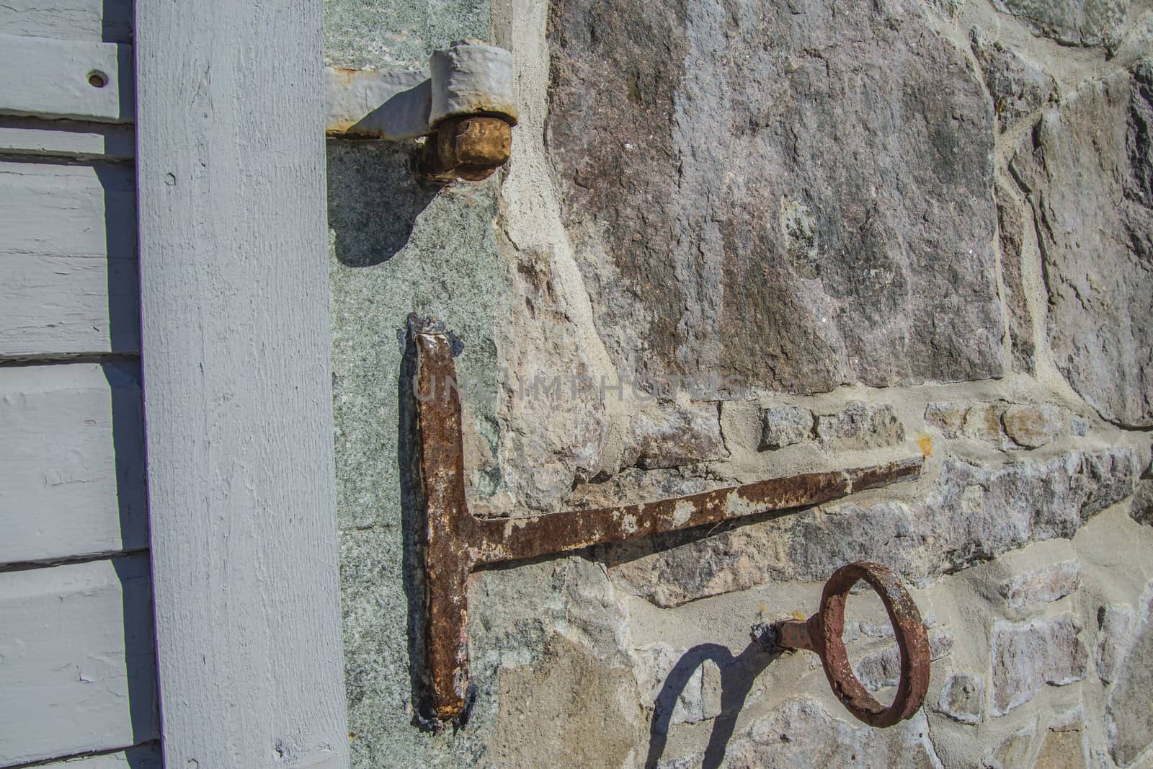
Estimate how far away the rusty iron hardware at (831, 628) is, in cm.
86.8
